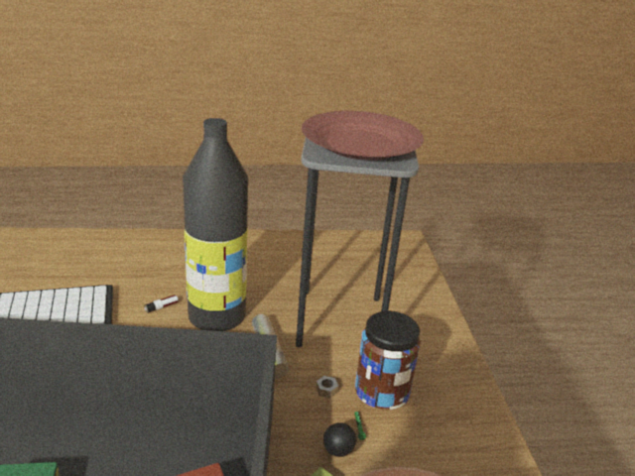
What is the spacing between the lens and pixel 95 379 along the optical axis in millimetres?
790

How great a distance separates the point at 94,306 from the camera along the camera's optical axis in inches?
37.43

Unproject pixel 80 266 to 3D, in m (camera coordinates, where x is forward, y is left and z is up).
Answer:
(1.068, 0.395, -0.047)

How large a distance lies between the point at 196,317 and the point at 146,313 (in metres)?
0.09

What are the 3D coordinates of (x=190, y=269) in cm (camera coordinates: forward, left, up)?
(90.7, 17.9, -4.4)

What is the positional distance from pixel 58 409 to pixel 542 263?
2.35 meters

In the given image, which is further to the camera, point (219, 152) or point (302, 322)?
point (302, 322)

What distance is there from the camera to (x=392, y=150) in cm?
81.3

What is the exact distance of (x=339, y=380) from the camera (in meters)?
0.88

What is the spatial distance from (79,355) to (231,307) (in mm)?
234

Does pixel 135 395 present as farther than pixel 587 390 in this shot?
No

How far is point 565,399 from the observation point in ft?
6.71

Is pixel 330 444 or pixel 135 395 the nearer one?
pixel 330 444

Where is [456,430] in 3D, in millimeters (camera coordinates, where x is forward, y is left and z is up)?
(815, -178, -246)

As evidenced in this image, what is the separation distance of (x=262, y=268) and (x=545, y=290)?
1.79 meters

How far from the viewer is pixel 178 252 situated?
112.6cm

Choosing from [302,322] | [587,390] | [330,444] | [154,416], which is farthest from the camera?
[587,390]

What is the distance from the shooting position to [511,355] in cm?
221.0

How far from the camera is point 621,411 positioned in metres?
2.02

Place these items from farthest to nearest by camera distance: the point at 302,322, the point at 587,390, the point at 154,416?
1. the point at 587,390
2. the point at 302,322
3. the point at 154,416

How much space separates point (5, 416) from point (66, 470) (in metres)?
0.12

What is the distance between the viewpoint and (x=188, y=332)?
757mm

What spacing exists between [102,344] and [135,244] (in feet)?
1.31
